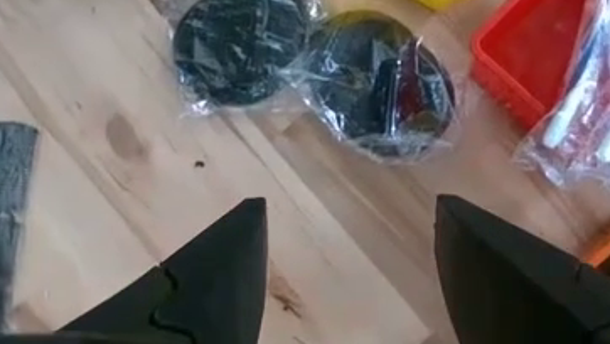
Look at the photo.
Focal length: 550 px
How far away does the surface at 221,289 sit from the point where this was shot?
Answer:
71 mm
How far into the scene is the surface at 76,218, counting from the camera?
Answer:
322 mm
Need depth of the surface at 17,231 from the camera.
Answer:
320 mm
